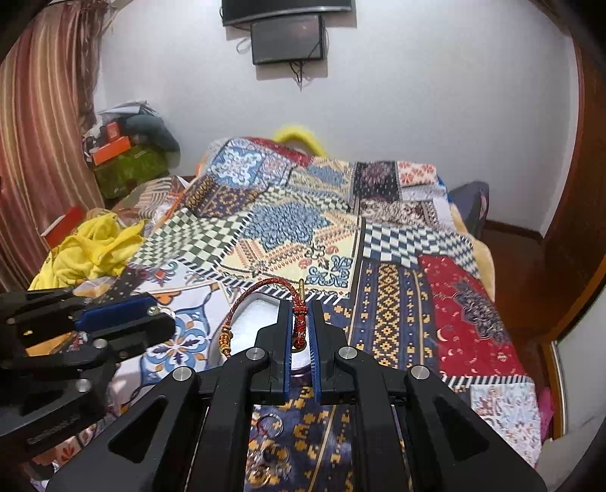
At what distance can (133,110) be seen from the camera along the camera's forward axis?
113.6cm

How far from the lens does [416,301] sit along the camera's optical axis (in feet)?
0.754

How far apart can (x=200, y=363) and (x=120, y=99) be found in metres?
2.239

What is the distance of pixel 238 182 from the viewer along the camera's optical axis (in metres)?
0.579

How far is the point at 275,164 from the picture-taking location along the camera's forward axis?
0.600 meters

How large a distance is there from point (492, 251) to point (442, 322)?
1492mm

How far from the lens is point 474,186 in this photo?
102.3cm

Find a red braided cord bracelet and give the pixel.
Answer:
(261,290)

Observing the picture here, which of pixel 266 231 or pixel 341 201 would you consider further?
pixel 341 201

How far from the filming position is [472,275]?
12.29 inches

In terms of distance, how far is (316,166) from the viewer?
716 millimetres

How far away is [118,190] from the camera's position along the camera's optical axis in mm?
1269

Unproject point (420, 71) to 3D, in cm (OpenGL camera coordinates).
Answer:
(68.6, 97.9, -85.6)

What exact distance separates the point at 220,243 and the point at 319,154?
1.165 m

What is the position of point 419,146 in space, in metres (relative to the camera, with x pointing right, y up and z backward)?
(0.731, 0.617, -1.145)

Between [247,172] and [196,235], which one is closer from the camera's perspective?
[196,235]

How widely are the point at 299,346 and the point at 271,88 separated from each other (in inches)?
56.92
